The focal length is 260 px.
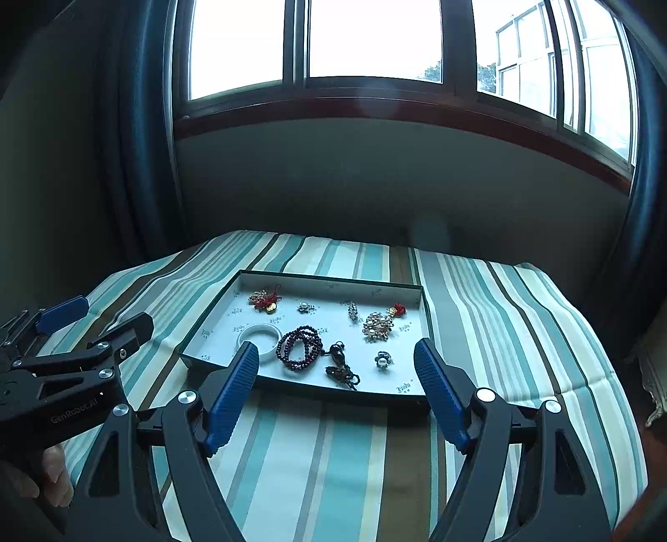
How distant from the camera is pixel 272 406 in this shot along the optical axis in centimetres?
26.9

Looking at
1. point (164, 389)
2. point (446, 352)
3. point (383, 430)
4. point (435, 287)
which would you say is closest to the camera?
point (383, 430)

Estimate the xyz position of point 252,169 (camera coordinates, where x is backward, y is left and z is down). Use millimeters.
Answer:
(-819, 301, -391)

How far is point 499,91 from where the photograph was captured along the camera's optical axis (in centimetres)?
62.1

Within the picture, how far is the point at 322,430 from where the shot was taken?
0.806ft

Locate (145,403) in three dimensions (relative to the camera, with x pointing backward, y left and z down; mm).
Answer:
(-241, 258, 168)

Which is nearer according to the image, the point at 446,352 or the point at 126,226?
the point at 446,352

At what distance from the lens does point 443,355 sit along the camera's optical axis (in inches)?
13.11

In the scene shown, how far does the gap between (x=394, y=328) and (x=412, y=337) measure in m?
0.03

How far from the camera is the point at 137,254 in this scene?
74.7 centimetres

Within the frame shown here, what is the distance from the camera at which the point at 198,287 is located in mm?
461

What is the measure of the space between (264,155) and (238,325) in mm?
652

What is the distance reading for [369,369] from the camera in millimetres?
317

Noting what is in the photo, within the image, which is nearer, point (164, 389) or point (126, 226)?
point (164, 389)

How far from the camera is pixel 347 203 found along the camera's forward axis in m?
0.83

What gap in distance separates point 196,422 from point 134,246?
984mm

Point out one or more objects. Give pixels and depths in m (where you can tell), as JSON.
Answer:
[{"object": "dark tassel", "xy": [340, 367], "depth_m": 0.319}, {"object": "shallow white tray", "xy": [413, 292], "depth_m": 0.416}, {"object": "dark red bead bracelet", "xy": [299, 347]}, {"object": "small ring", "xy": [382, 360]}, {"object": "pearl brooch", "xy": [378, 325], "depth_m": 0.374}, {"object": "white bangle", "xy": [259, 335]}]

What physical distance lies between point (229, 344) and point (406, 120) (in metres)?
0.76
